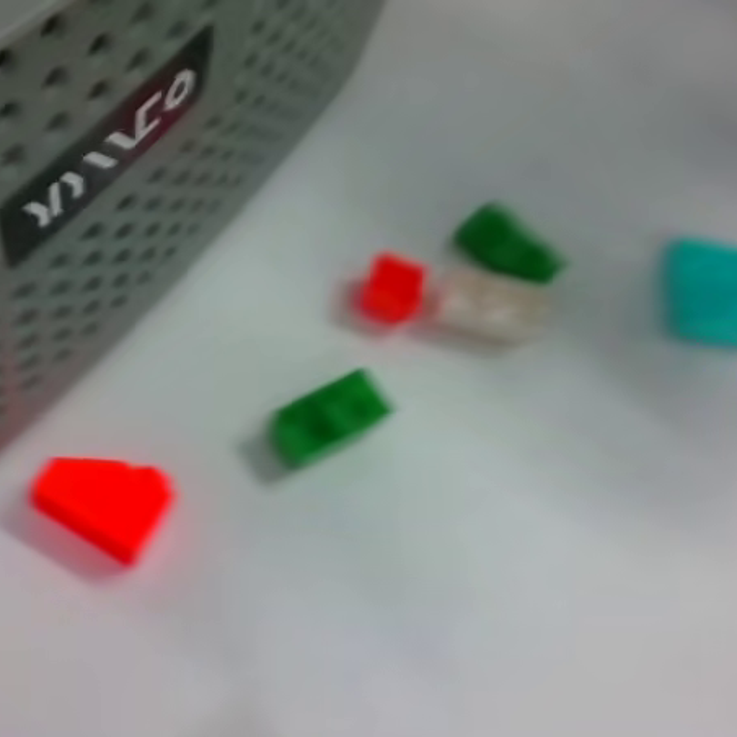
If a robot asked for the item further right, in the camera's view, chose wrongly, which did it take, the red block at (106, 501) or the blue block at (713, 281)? the red block
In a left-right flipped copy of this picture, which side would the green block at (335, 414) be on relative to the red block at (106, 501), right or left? left
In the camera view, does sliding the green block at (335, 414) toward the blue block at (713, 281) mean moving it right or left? right
